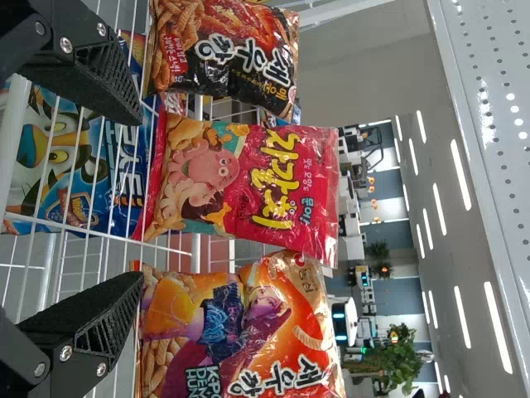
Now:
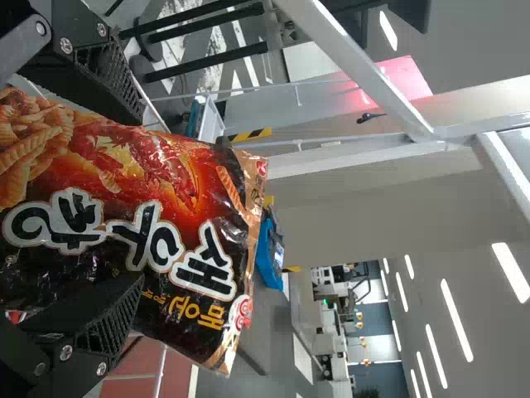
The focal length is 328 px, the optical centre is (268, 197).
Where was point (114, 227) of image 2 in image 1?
[238, 50]
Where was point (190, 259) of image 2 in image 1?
[270, 65]
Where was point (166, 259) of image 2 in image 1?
[260, 64]
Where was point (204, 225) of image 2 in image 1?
[274, 50]
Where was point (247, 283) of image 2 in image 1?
[294, 82]
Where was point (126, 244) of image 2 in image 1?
[242, 58]
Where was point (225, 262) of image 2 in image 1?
[284, 68]
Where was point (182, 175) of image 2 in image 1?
[258, 24]
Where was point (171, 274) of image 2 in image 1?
[263, 72]
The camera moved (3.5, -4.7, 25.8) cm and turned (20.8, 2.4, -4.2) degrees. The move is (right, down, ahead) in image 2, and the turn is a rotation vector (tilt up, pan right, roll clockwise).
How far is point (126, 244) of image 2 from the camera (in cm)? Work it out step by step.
Same point in image 1: (242, 58)
Lens distortion: small
With the camera's turn undone = (242, 58) rotated by (-20.8, -2.4, 4.2) degrees = (236, 182)
Disparity in x = 236 - 126 = 110 px
Pixels from centre = 236 - 268 = -32 px
Depth = (focal length * move right - pixels from centre * move ahead) / disparity = (328 * 3.5 - (-32) * 25.8) / 110 = (1148 - (-825.6)) / 110 = 1973.6 / 110 = 17.9 cm
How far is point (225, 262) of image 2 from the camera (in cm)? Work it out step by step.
Same point in image 1: (284, 68)
Lens distortion: small
With the camera's turn undone = (284, 68) rotated by (-20.8, -2.4, 4.2) degrees = (274, 194)
Disparity in y = 194 - 262 = -68 px
Pixels from centre = 194 - 197 = -3 px
Depth = (focal length * move down - pixels from centre * move ahead) / disparity = (328 * (-4.7) - (-3) * 25.8) / (-68) = (-1541.6 - (-77.4)) / (-68) = -1464.2 / (-68) = 21.5 cm
